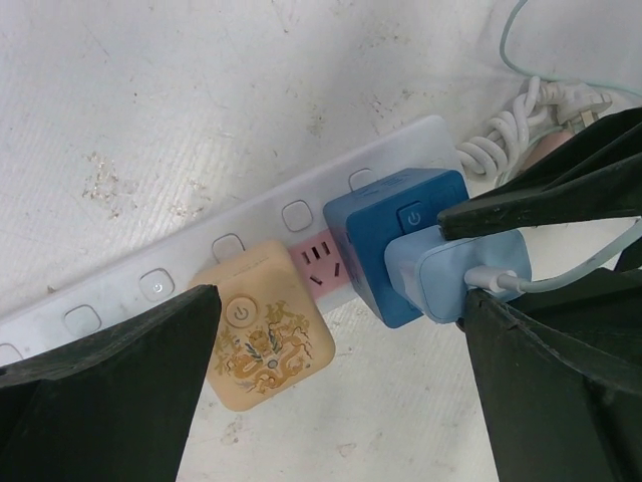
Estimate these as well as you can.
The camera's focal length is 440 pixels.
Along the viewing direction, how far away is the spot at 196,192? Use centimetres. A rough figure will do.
26 cm
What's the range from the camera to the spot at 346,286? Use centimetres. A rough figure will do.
25 cm
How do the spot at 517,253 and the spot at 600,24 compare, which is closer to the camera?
the spot at 517,253
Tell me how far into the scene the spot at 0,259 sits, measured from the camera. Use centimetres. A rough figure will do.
25 cm
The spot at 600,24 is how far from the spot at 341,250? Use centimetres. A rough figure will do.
25 cm
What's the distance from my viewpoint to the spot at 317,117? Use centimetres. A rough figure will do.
27 cm
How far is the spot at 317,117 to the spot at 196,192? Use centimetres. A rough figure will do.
9 cm
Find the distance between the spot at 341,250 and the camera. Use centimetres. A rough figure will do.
23 cm
